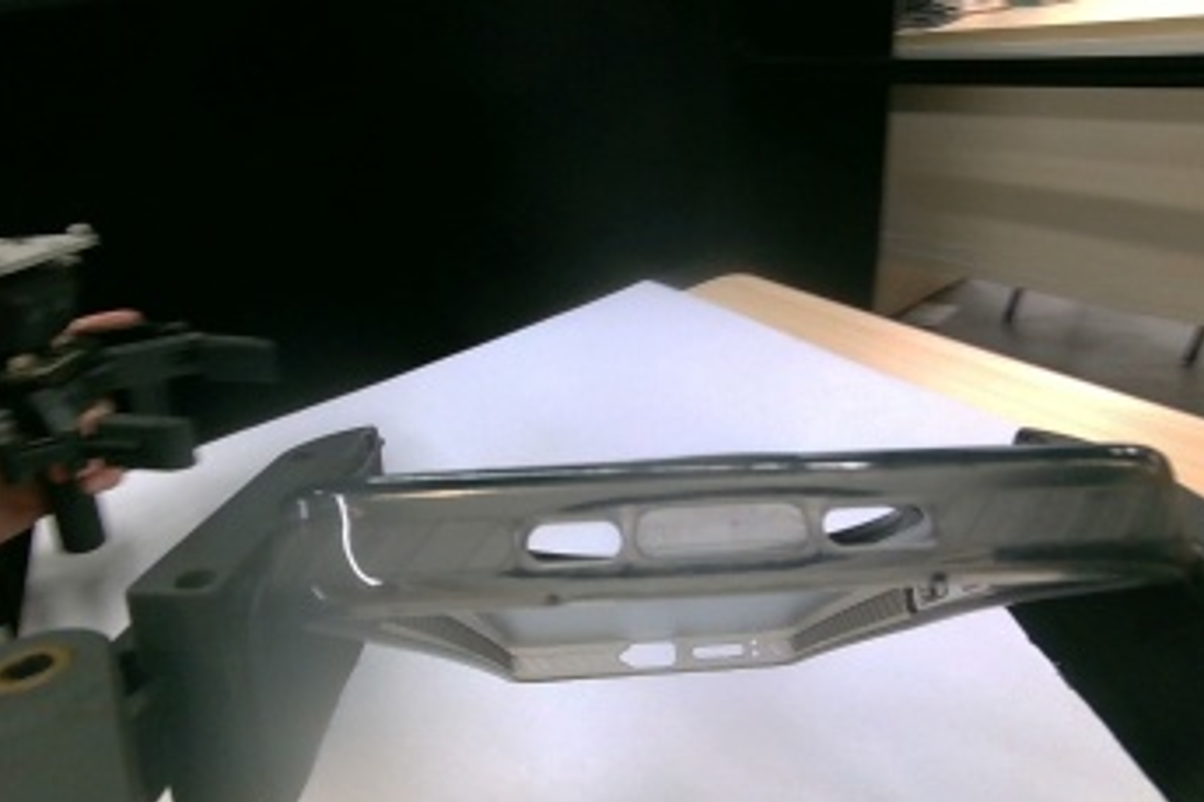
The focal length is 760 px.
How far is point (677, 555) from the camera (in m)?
0.068
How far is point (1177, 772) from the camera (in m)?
0.077
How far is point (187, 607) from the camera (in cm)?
6.3
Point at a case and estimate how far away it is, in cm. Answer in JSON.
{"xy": [719, 534], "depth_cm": 6.9}
